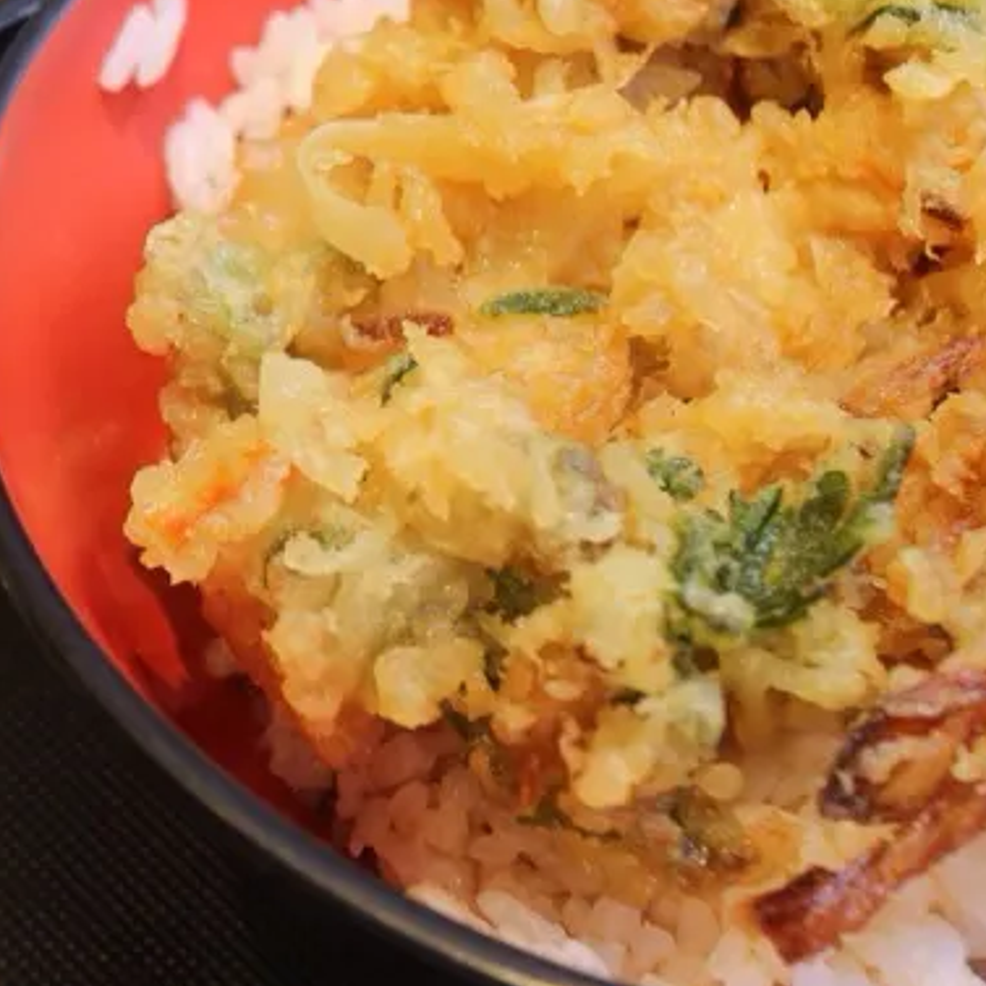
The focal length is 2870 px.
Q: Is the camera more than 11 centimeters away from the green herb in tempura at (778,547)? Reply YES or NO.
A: YES
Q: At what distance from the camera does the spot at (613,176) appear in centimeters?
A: The z-distance from the camera to the spot at (613,176) is 23.7 centimeters.
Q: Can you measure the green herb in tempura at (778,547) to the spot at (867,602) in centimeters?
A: The 3D distance between the green herb in tempura at (778,547) and the spot at (867,602) comes to 0.8 centimeters.
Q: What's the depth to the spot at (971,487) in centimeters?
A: From where the picture was taken, the spot at (971,487) is about 22.0 centimeters away.
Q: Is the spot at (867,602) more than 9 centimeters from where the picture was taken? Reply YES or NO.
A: YES
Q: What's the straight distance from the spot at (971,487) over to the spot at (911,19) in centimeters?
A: The spot at (971,487) and the spot at (911,19) are 4.1 centimeters apart.
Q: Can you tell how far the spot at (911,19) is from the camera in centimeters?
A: The picture puts the spot at (911,19) at a depth of 23.5 centimeters.
